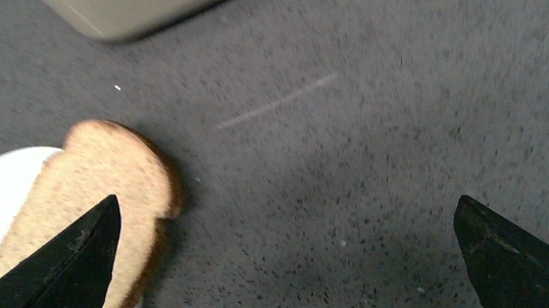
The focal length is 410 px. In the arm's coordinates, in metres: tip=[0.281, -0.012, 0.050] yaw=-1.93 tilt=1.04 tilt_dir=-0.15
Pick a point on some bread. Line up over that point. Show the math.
Bread: at (106, 160)
Going straight down, the gripper lands at: (342, 269)
Gap right in the picture ≈ -0.127 m
Gap up in the picture ≈ 0.058 m
Picture right, in the arm's axes = (cos(yaw), sin(yaw)) = (cos(-1.93), sin(-1.93)) = (-0.352, -0.936)
Picture up, in the arm's axes = (-sin(yaw), cos(yaw)) = (0.936, -0.352)
Move = gap right × picture right + gap up × picture up = -0.127 × (-0.352, -0.936) + 0.058 × (0.936, -0.352) = (0.099, 0.098) m
Goal = tip + move = (0.281, -0.012) + (0.099, 0.098) = (0.380, 0.086) m
Length of the move = √(0.099² + 0.098²) = 0.139 m
Already lined up (within 0.02 m)? 0.139 ≥ 0.02, so no
